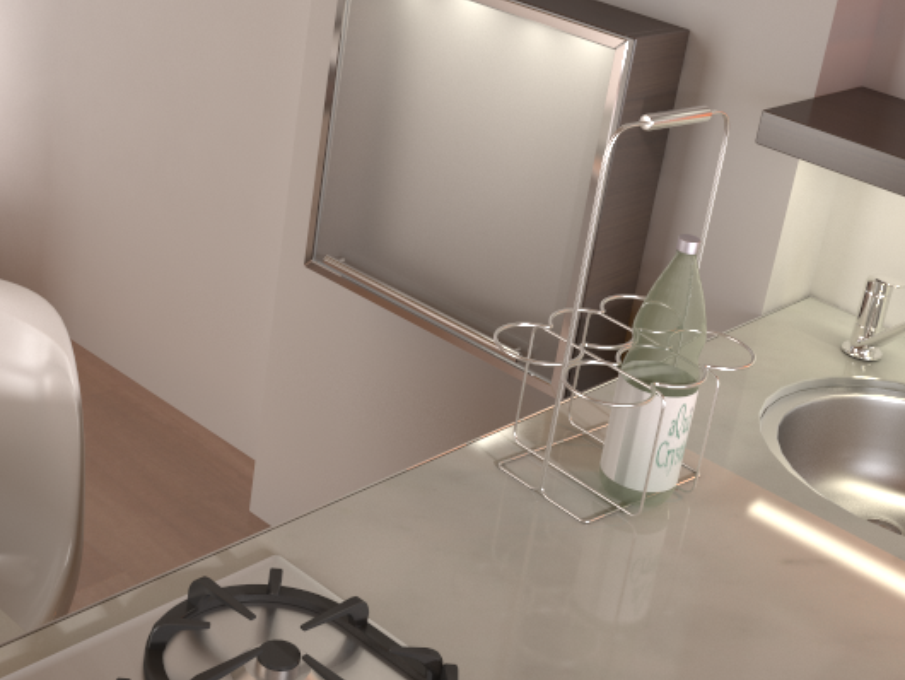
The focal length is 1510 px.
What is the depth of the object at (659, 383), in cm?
171.5
